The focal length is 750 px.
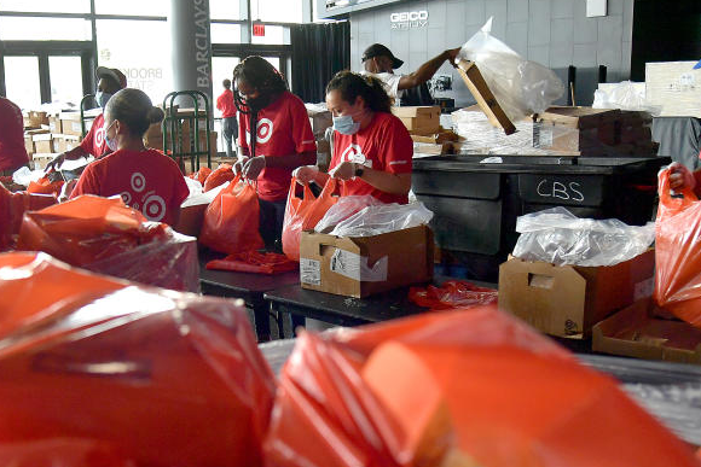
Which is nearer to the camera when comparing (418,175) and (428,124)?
(418,175)

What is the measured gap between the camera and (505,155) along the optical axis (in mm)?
4343

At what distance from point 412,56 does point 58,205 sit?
32.5 ft

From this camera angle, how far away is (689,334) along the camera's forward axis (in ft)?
6.78

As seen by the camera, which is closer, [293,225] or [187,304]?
[187,304]

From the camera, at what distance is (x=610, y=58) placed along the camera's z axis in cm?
849

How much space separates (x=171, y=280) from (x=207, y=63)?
33.9 feet

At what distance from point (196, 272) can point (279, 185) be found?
7.15ft

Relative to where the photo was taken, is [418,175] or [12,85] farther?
[12,85]

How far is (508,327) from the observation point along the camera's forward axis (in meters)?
0.51

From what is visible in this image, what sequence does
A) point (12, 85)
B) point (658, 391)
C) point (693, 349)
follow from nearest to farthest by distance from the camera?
point (658, 391) < point (693, 349) < point (12, 85)

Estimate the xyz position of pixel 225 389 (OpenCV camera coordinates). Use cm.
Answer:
(-10, 13, 60)

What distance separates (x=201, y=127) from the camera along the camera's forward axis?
8.69 metres

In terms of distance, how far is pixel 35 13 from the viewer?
455 inches

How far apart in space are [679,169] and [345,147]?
1.61 m

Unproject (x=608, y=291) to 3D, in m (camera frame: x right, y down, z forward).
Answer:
(0.74, 0.17, 2.19)

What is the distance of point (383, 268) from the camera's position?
2.65 meters

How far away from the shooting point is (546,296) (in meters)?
2.20

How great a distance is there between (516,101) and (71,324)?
13.1 feet

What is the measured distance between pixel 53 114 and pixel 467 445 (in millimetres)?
9699

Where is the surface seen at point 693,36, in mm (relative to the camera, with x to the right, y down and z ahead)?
(3732, -2137, 8531)

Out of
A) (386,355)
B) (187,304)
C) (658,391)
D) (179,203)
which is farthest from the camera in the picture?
(179,203)

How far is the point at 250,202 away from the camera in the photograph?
3.32 metres
